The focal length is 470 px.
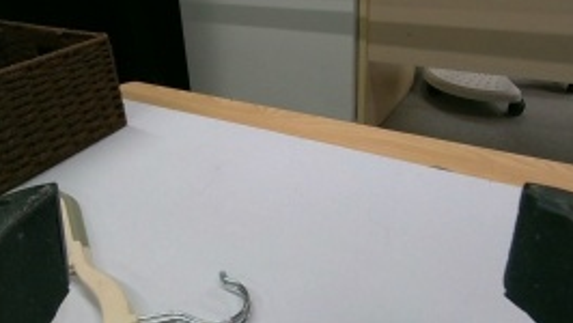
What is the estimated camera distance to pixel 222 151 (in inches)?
20.65

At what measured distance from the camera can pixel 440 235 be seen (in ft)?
1.268

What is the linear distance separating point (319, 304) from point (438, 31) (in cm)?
130.5

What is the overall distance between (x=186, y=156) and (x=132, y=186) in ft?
0.247

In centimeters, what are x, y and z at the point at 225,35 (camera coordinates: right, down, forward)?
(-23.5, -47.7, 176.7)

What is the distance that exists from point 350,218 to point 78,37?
16.10 inches

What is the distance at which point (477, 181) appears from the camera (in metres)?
0.448

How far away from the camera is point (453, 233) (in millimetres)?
387

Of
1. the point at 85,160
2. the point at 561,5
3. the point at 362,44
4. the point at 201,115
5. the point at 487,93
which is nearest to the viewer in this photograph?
the point at 85,160

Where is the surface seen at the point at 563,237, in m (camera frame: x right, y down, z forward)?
(0.047, 0.013, 0.084)

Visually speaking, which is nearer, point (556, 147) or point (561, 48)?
point (561, 48)

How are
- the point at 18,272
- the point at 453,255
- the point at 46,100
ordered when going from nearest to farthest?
the point at 18,272 → the point at 453,255 → the point at 46,100

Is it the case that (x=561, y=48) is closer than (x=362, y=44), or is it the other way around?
(x=561, y=48)

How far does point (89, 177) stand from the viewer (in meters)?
0.494

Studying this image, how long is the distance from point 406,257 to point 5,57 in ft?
2.131

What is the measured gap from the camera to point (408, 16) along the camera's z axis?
148.2 cm

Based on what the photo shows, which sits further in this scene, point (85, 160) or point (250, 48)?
point (250, 48)

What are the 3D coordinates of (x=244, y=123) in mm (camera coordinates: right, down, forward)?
(-57, -50, 620)

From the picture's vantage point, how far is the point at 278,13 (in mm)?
1627

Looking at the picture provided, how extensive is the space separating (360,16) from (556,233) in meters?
1.535

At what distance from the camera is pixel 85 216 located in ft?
1.417

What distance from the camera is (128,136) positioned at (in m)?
0.574

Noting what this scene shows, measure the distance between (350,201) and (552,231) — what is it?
13.70 inches
